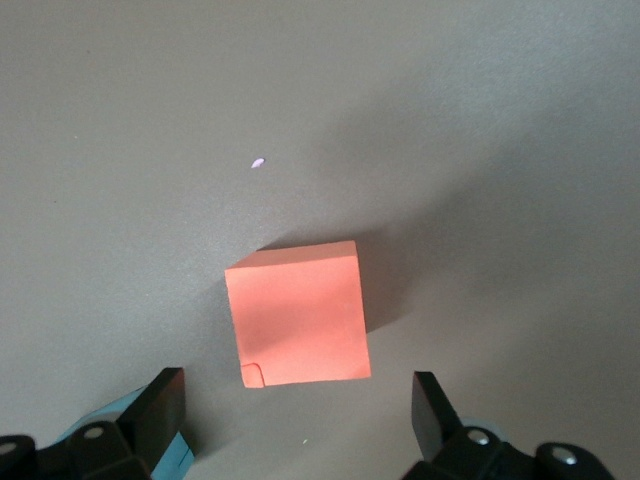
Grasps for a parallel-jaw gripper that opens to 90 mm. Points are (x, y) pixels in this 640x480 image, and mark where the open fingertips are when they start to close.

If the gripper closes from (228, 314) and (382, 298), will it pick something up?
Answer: Yes

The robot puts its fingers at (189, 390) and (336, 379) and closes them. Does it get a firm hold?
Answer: No

